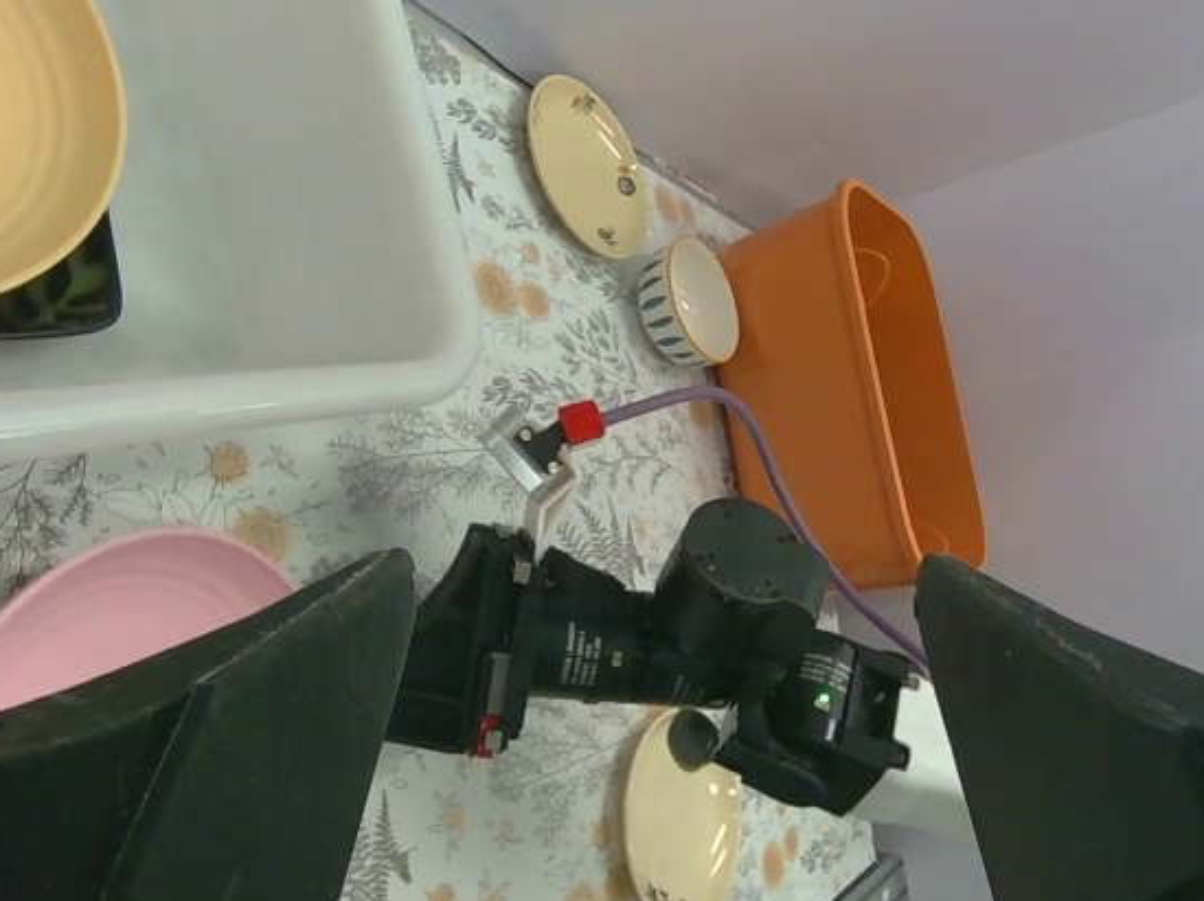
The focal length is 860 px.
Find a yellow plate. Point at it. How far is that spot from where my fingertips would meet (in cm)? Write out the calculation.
Where the fingertips would meet: pixel (663, 568), depth ≈ 14.9 cm
Yellow plate: pixel (584, 154), depth ≈ 70.9 cm
Ahead = object depth - fingertip depth = 70.9 - 14.9 = 56.0 cm
Right of the fingertips ≈ -7.0 cm
Down from the fingertips ≈ -27.4 cm
Total distance = √(ahead² + right² + down²) = √(56.0² + (-7.0)² + (-27.4)²) = 62.7 cm
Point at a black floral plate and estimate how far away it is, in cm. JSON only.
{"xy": [77, 297], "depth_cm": 32.8}
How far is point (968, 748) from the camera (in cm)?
12.5
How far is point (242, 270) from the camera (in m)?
0.407
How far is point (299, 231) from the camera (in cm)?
39.2
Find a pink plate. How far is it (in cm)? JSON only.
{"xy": [154, 588], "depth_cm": 33.0}
